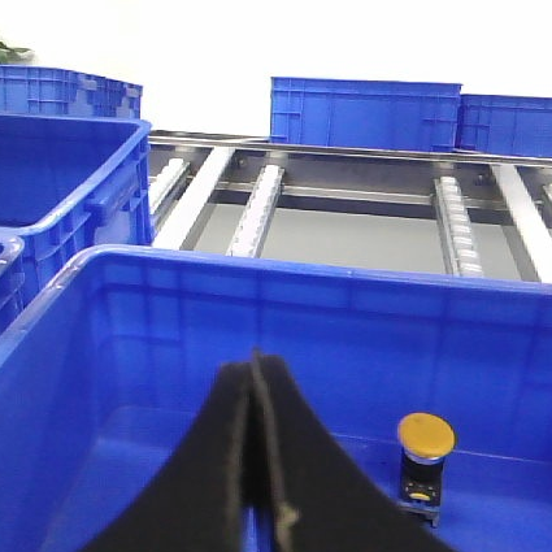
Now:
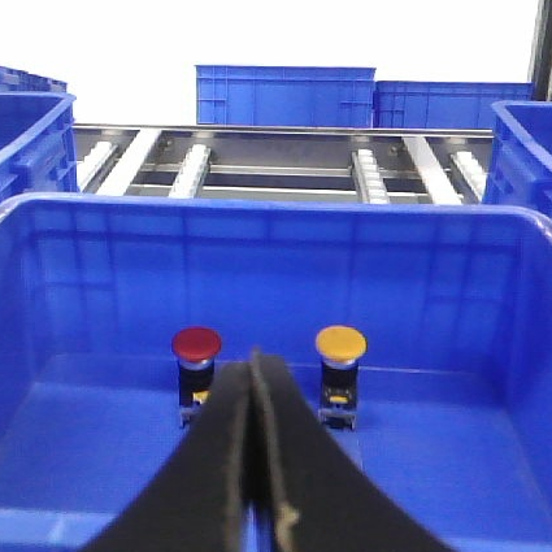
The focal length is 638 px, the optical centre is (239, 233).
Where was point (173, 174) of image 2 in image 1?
[245, 195]
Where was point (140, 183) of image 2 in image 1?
[213, 202]
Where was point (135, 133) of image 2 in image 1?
[208, 150]
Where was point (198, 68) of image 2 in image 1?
[273, 80]
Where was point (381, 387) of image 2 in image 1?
[467, 480]
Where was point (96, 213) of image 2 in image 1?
[168, 269]
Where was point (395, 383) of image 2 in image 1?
[482, 470]
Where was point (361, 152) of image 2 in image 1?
[444, 180]
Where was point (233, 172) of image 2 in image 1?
[306, 194]
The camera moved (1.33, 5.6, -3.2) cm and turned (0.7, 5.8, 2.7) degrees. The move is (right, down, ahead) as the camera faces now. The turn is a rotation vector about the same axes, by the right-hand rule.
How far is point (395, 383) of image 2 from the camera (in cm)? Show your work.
Same point in image 1: (482, 470)
Lens distortion: small
With the camera's turn undone = (482, 470) rotated by (-0.7, -5.8, -2.7) degrees = (422, 461)
Parallax in y = 461 − 383 = 78 px
Pixels from centre = 461 − 233 = 228 px
Depth = (focal length × move down − pixels from centre × move ahead) / parallax = (638 × 5.6 − 228 × (-3.2)) / 78 = (3572.8 − (-729.6)) / 78 = 4302.4 / 78 = 55.2 cm
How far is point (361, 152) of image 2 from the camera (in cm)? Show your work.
Same point in image 1: (444, 180)
Lens distortion: small
With the camera's turn undone = (444, 180) rotated by (-0.7, -5.8, -2.7) degrees = (372, 181)
Parallax in y = 181 − 152 = 29 px
Pixels from centre = 181 − 233 = -52 px
Depth = (focal length × move down − pixels from centre × move ahead) / parallax = (638 × 5.6 − (-52) × (-3.2)) / 29 = (3572.8 − 166.4) / 29 = 3406.4 / 29 = 117.5 cm
